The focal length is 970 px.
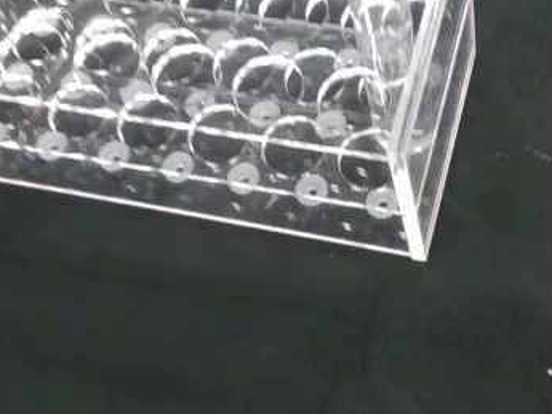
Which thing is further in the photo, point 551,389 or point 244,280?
point 244,280

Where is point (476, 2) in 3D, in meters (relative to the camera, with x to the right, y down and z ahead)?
(0.070, -0.072, 0.339)

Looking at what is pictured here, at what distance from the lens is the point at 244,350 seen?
0.302m

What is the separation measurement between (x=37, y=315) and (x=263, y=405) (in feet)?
0.267

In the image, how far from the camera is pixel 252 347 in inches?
11.88

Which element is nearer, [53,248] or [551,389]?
[551,389]

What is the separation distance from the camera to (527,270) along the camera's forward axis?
0.964ft

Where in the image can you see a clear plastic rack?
[140,103]

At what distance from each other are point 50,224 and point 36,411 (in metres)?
0.063

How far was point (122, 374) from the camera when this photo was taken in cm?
30.7

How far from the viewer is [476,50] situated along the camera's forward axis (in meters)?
0.331

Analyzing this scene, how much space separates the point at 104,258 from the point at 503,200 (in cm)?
13.1

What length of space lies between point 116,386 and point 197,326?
3.0cm

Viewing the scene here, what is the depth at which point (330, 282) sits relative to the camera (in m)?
0.306

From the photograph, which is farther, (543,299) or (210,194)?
(210,194)

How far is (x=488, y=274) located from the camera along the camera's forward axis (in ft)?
0.972

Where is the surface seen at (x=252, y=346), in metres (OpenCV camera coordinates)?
(-0.007, 0.043, 0.302)

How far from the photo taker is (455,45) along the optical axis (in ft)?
0.932
